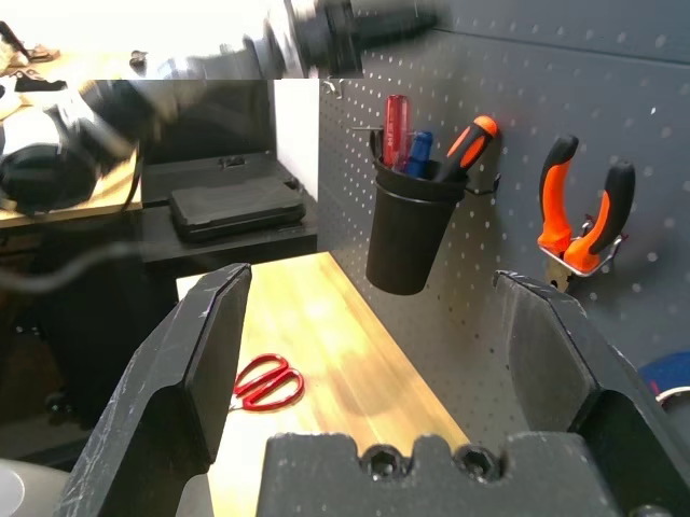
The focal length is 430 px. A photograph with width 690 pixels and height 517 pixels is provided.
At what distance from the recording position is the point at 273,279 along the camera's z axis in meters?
0.774

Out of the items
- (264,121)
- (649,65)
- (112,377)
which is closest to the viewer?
(649,65)

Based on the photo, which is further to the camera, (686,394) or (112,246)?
(112,246)

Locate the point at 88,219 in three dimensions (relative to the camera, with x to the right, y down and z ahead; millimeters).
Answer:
(-456, -75, 786)

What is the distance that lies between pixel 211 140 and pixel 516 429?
4.930 ft

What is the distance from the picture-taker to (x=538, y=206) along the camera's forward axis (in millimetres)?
350

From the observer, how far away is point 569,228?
0.975ft

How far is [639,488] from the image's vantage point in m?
0.072

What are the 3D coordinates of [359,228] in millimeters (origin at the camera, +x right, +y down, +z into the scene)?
(39, -50, 699)

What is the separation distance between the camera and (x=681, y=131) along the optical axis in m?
0.244

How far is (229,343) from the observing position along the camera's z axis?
0.341 ft

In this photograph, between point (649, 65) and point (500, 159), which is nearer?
point (649, 65)

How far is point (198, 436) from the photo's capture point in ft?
0.279

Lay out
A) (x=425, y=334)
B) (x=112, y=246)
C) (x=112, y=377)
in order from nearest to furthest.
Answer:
(x=425, y=334) → (x=112, y=246) → (x=112, y=377)

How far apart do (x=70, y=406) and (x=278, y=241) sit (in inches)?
27.52

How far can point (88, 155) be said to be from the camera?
0.311 meters

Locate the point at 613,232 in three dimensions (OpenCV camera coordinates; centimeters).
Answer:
(16.7, -1.6, 25.3)

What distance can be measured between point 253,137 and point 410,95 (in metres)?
1.300

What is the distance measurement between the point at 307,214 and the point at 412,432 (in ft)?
2.707

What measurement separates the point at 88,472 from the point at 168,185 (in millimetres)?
1446

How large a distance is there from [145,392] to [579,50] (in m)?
0.343

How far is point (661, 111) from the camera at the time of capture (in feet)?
0.825

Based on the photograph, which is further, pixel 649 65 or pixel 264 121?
pixel 264 121
